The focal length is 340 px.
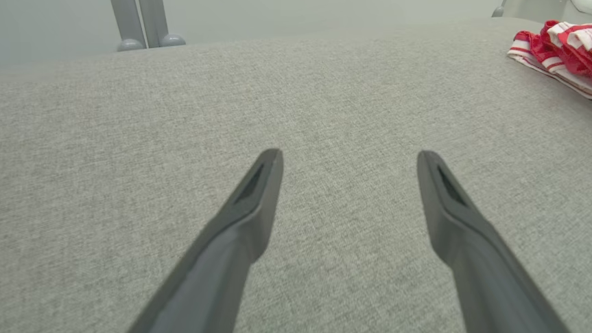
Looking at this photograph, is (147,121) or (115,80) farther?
(115,80)

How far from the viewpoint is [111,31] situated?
1.852ft

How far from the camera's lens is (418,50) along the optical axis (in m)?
0.328

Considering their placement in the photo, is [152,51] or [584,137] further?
[152,51]

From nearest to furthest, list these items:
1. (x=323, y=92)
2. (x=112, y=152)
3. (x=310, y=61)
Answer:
1. (x=112, y=152)
2. (x=323, y=92)
3. (x=310, y=61)

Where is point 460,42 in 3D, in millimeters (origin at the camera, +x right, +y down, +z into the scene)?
(190, -144, 359)

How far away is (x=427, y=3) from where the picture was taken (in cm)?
79.5

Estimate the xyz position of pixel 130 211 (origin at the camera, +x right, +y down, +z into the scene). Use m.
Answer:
(-0.075, 0.020, 0.165)

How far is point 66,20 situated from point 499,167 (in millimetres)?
623

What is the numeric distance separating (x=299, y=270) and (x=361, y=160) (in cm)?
7.8

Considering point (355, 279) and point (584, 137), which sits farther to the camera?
point (584, 137)

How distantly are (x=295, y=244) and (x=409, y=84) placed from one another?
0.178m

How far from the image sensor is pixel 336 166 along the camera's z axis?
7.53 inches

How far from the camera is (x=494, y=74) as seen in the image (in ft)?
0.962

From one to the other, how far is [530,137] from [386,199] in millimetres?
138

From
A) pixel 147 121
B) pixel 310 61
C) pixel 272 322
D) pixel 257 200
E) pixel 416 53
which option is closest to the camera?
pixel 257 200

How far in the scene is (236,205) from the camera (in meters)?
0.084

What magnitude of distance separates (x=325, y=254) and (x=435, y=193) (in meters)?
0.079

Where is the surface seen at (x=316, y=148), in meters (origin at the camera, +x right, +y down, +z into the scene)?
(0.013, -0.011, 0.201)

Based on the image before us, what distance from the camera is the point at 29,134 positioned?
20.2 cm

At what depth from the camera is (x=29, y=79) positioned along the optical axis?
254 millimetres

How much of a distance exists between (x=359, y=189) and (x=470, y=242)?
11.0 cm

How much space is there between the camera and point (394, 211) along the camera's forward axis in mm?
171
